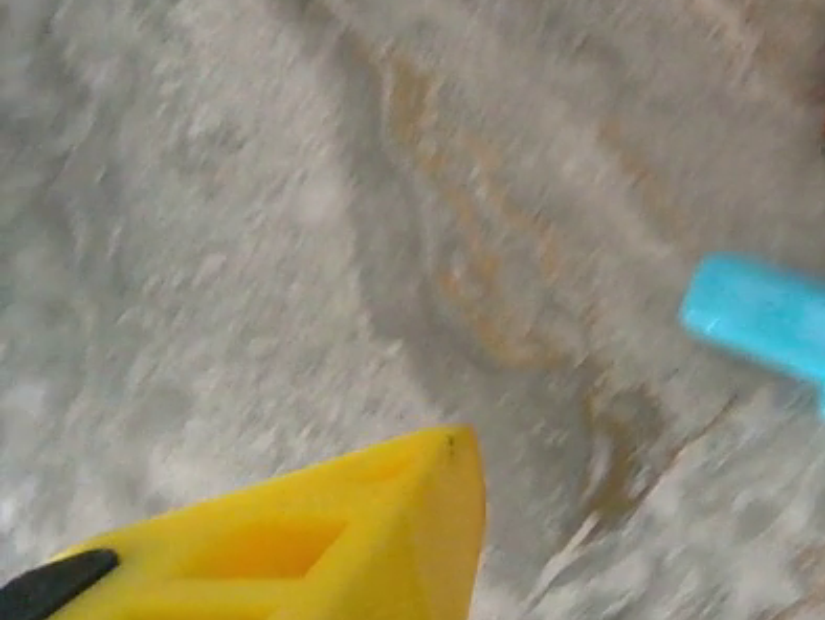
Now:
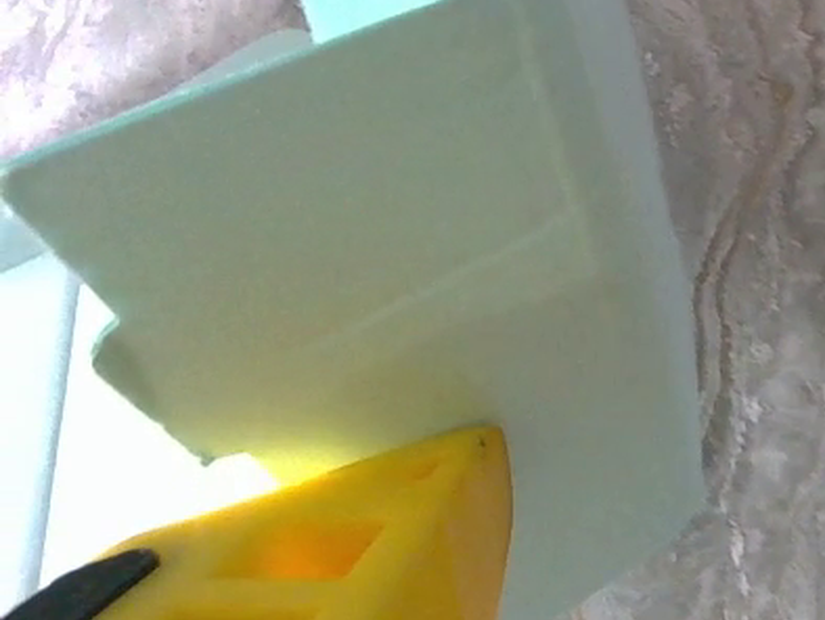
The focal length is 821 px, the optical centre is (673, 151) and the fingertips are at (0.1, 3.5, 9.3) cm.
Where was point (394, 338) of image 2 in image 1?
out of view
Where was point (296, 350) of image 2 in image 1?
out of view
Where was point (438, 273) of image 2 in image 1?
out of view
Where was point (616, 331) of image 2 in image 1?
out of view
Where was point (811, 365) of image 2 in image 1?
[52, 280]
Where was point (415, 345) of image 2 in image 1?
out of view
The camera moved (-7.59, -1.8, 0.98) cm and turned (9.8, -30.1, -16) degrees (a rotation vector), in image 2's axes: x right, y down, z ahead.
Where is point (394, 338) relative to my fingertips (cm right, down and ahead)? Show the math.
In image 1: out of view, so can't triangulate
Depth ≈ 7.9 cm
Right of the camera = (x − centre x) × depth / focal length = (394 − 673) × 7.9 / 821 = -2.7 cm
Down from the camera = (y − centre y) × depth / focal length = (338 − 151) × 7.9 / 821 = 1.8 cm
Offset = (right, down, depth) − fingertips = (-2.7, 1.8, 7.9) − (0.1, 3.5, 9.3) = (-2.8, -1.7, -1.4) cm
Between the fingers? no
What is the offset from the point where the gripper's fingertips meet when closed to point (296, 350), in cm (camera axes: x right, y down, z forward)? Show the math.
In image 1: out of view, so can't triangulate
Depth ≈ 7.4 cm
Right of the camera = (x − centre x) × depth / focal length = (296 − 673) × 7.4 / 821 = -3.4 cm
Down from the camera = (y − centre y) × depth / focal length = (350 − 151) × 7.4 / 821 = 1.8 cm
Offset = (right, down, depth) − fingertips = (-3.4, 1.8, 7.4) − (0.1, 3.5, 9.3) = (-3.5, -1.7, -1.9) cm
Between the fingers? no
